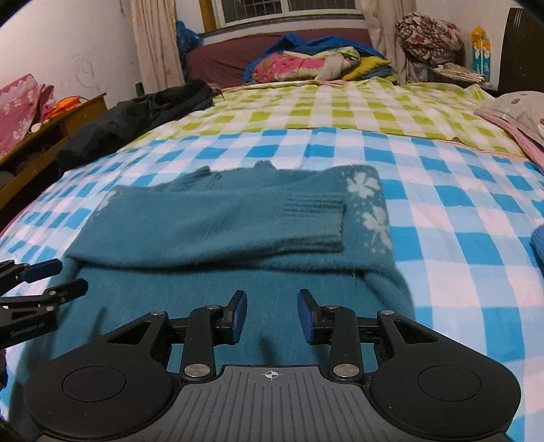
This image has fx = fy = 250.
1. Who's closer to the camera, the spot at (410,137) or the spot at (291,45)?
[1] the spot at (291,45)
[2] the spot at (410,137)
[2] the spot at (410,137)
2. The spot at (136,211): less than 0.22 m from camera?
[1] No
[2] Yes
[1] No
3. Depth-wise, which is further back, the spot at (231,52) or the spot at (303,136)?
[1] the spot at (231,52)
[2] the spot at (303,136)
[1] the spot at (231,52)
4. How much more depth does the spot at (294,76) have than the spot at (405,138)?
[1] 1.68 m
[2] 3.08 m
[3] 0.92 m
[3] 0.92 m
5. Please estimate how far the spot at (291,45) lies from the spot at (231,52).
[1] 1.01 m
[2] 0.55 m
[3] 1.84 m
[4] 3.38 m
[2] 0.55 m
